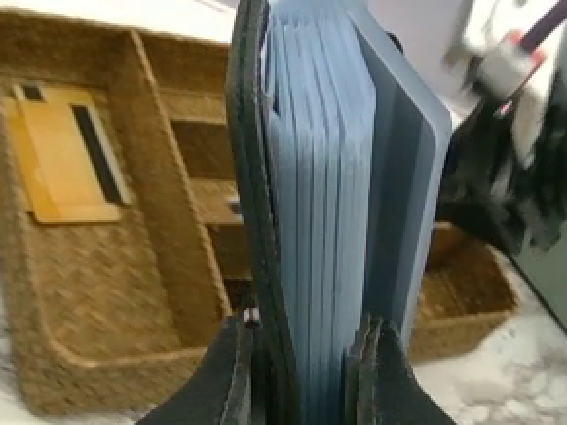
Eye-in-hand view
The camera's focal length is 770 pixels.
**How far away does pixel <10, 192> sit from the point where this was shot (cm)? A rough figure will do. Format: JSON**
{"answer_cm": 42}

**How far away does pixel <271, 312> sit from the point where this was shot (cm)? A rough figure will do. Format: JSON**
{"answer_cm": 11}

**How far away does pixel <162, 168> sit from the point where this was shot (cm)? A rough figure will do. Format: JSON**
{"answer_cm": 49}

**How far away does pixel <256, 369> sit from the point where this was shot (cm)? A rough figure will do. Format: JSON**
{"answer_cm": 11}

